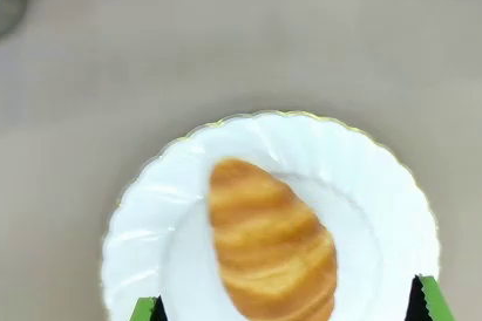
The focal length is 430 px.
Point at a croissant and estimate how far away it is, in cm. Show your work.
Position in the image: (273, 247)
Edges: (228, 296), (315, 213)
Size in pixels = √((315 - 228)² + (296 - 213)²) = 120 px
Physical size ≈ 6.9 cm
Distance = focal length × physical size / size in pixels = 430 × 6.9 / 120 = 24.7 cm
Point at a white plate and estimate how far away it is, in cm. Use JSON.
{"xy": [365, 197], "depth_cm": 25.8}
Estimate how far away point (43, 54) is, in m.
0.238
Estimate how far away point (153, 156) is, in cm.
25.7
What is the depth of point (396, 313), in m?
0.279
